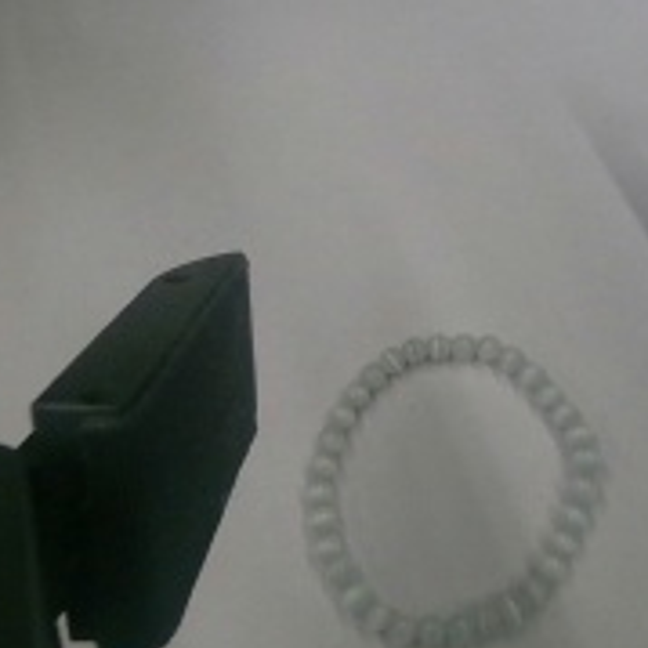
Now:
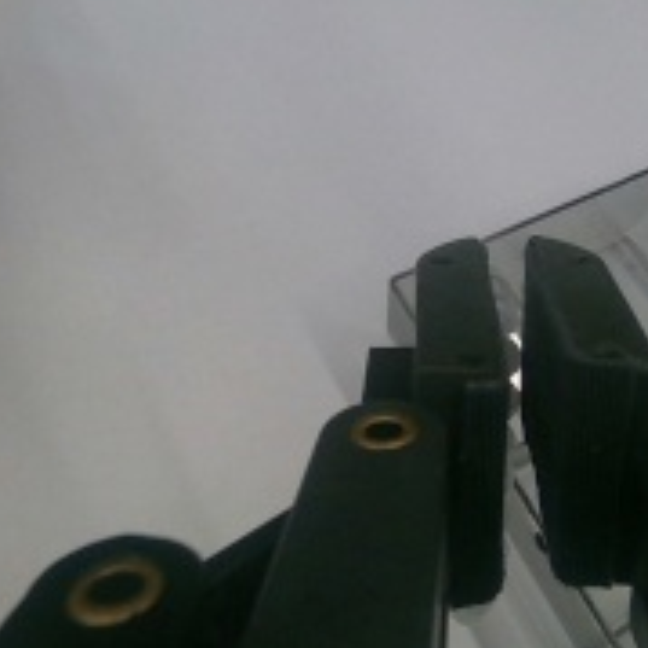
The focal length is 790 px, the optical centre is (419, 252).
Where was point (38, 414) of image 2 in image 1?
[239, 192]
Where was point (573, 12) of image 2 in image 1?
out of view
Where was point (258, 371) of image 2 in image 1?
[511, 157]
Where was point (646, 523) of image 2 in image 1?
on the gripper
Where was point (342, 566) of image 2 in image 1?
on the gripper
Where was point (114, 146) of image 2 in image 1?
out of view
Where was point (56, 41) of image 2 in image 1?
out of view
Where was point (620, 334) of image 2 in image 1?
on the gripper
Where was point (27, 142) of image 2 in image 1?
out of view
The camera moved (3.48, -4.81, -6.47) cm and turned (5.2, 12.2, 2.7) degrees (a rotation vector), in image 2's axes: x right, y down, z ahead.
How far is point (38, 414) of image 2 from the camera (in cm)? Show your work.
Same point in image 1: (239, 192)
Lens distortion: small
Corrected for the turn = (239, 192) rotated by (-5.2, -12.2, -2.7) degrees = (50, 276)
Disparity in y = 276 - 414 = -138 px
Pixels from centre = 276 - 252 = 24 px
Depth = (focal length × move down - pixels from centre × move ahead) / disparity = (790 × (-4.81) - 24 × (-6.47)) / (-138) = (-3799.9 - (-155.28)) / (-138) = -3644.62 / (-138) = 26.4 cm
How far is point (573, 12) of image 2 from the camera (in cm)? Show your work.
Same point in image 1: out of view, so can't triangulate
Estimated depth ≈ 40.6 cm
